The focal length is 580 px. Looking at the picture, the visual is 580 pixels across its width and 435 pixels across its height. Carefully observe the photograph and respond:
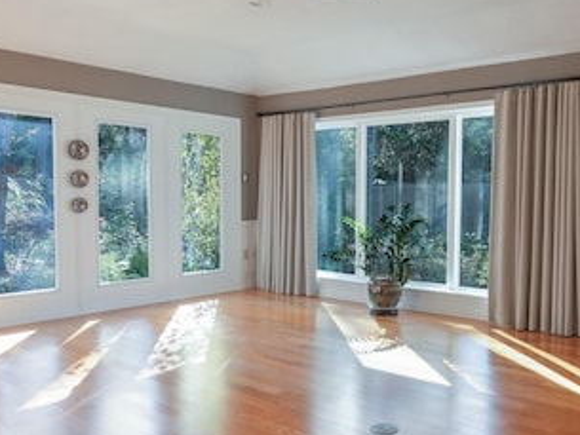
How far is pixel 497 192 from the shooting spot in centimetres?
537

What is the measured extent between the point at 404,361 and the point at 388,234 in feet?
7.31

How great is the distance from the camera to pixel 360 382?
390cm

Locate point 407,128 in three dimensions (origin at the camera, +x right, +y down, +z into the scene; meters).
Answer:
(1.36, -1.01, 6.42)

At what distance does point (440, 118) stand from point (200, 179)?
305 cm

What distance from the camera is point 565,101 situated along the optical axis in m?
4.86

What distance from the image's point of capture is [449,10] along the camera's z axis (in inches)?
185

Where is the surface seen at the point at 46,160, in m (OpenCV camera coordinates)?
(-2.33, -0.56, 6.16)

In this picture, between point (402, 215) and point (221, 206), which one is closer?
point (402, 215)

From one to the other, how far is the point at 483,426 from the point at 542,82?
339cm

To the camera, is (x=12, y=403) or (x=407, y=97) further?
(x=407, y=97)

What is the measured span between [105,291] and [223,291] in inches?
61.2

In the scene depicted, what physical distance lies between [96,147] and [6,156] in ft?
2.76

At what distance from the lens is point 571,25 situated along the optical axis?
456cm

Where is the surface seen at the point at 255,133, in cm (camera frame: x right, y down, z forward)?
(-40, -111, 789)

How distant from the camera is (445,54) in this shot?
18.2 ft

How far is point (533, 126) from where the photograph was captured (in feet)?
16.7

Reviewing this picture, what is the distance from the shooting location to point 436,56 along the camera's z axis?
565cm

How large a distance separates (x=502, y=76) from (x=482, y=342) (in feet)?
8.47

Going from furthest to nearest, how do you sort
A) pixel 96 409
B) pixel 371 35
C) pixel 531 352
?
pixel 371 35 → pixel 531 352 → pixel 96 409

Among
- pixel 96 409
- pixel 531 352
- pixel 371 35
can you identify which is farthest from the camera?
pixel 371 35

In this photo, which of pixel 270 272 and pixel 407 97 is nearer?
pixel 407 97

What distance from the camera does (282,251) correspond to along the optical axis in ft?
24.5
